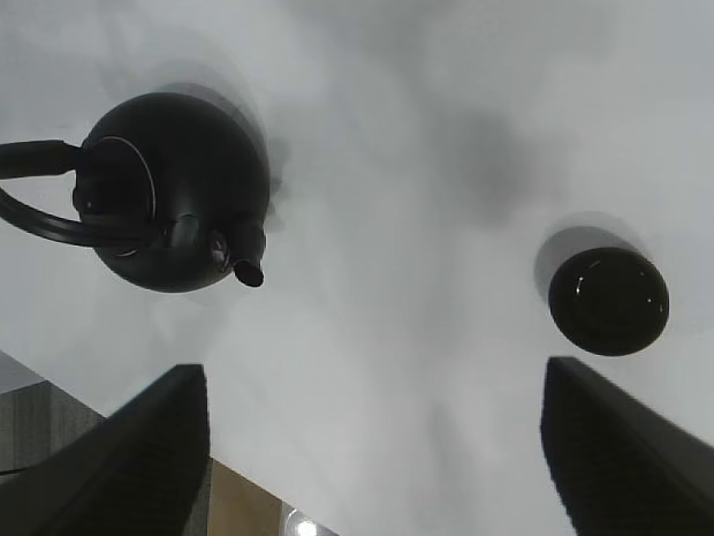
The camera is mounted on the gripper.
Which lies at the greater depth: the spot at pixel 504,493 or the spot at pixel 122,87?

the spot at pixel 122,87

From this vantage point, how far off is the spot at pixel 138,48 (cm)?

45.1 cm

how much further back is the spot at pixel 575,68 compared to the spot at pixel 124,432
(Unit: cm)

23.0 cm

